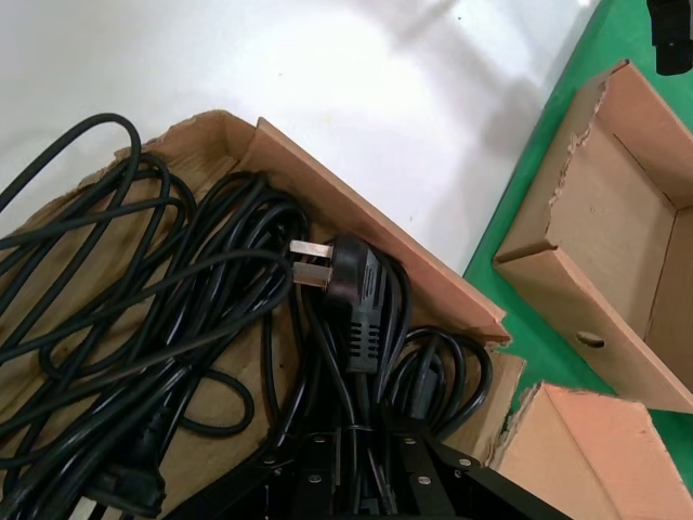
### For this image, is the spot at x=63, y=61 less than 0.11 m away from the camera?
no

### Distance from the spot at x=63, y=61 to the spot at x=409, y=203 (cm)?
22.9 cm

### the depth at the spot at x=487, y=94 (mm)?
395 mm

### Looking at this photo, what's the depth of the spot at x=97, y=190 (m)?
0.194 m

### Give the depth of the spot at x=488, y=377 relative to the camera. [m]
0.247 m

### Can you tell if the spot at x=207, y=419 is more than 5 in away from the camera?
yes

